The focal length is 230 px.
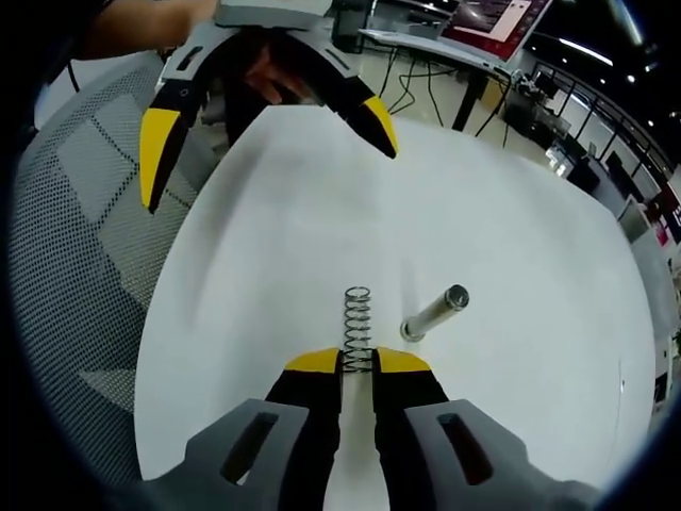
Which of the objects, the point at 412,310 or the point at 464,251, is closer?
the point at 412,310

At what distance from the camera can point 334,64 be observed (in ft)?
0.394

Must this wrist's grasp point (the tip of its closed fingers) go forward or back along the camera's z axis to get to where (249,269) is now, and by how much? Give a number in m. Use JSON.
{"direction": "forward", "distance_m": 0.020}

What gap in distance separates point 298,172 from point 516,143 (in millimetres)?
4250

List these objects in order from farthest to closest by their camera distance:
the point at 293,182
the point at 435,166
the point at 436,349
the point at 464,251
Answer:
1. the point at 435,166
2. the point at 293,182
3. the point at 464,251
4. the point at 436,349

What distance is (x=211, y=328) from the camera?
0.118 meters

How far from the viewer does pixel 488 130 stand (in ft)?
8.621

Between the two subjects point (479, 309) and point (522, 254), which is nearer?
point (479, 309)

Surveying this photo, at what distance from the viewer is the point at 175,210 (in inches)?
6.80

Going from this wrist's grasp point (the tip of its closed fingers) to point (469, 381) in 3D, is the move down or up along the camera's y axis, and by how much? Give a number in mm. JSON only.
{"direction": "down", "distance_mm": 23}

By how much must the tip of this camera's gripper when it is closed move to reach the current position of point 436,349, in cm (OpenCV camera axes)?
(5.3, 0.0, 0.3)

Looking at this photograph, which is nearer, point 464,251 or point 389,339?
point 389,339

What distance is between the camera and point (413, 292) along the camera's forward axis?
0.151m

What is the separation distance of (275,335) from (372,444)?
0.287 feet

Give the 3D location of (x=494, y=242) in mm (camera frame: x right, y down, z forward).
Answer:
(143, -11, 190)

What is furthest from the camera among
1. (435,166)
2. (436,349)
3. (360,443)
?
(435,166)

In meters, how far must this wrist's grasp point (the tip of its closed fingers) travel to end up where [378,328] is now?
0.022

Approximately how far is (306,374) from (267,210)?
0.137 m

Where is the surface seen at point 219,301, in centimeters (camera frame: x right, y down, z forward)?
(-8.5, 3.2, 12.9)

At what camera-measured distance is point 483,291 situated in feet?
0.516

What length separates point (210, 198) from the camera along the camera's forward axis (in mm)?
179

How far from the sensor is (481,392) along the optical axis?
112 millimetres

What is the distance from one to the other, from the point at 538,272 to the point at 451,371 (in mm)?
158

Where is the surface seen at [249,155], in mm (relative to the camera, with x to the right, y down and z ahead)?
(-112, -110, 220)

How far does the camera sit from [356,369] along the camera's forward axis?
0.385ft

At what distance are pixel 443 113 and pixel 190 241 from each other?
3107 millimetres

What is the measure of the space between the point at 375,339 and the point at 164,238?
20.4cm
